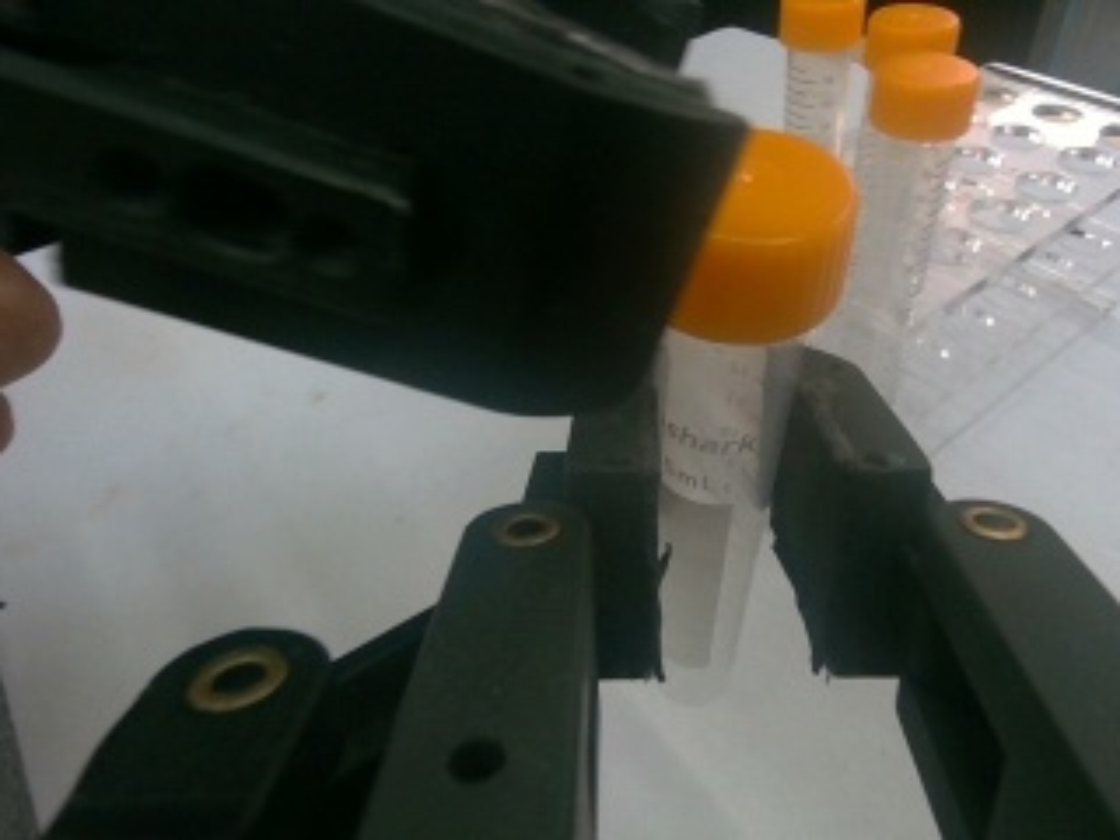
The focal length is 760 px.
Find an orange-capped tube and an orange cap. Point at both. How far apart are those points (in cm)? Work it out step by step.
Orange-capped tube: pixel (761, 292), depth: about 6.7 cm
Orange cap: pixel (925, 82), depth: about 14.8 cm
Gap in the image plane: about 7.0 cm
Depth gap = 14.8 - 6.7 = 8.1 cm
Distance = sqrt(gap in the image plane^2 + depth gap^2) = sqrt(7.0^2 + 8.1^2) = 10.7 cm
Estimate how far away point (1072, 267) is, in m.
0.257
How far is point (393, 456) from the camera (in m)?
0.246
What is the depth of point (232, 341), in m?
0.290
